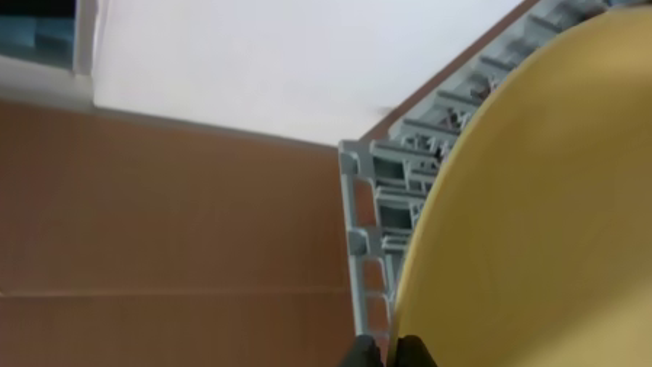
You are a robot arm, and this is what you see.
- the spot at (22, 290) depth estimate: 482 mm
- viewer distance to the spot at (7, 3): 516 mm
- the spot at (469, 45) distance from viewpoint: 505 mm
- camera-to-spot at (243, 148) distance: 651 mm
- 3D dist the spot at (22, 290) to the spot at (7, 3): 289 mm
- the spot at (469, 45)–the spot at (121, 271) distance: 448 mm
